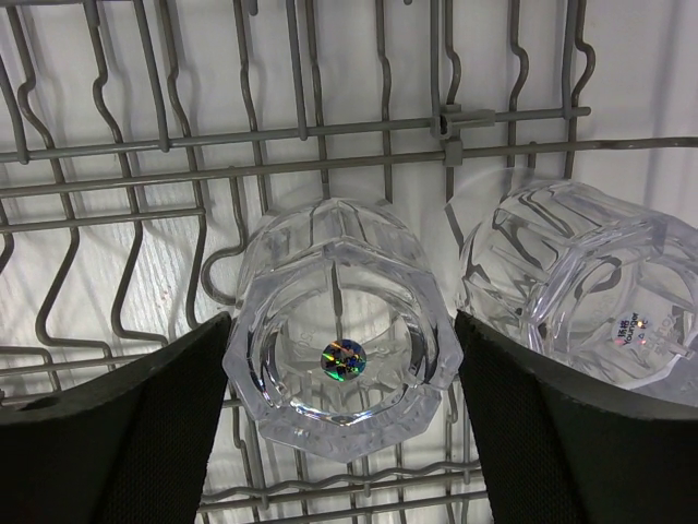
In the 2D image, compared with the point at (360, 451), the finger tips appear higher.
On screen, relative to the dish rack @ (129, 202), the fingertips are lower.
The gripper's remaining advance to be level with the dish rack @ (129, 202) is 65 mm.
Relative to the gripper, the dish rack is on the left.
